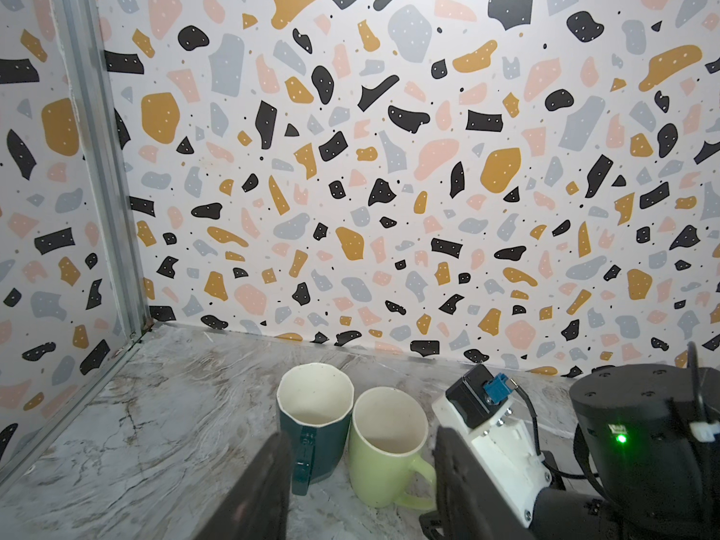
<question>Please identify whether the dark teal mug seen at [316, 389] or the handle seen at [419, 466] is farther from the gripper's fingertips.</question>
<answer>the dark teal mug</answer>
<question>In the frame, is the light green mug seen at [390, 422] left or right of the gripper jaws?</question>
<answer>right</answer>
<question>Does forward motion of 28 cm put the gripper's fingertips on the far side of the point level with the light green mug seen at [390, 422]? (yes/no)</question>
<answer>yes</answer>
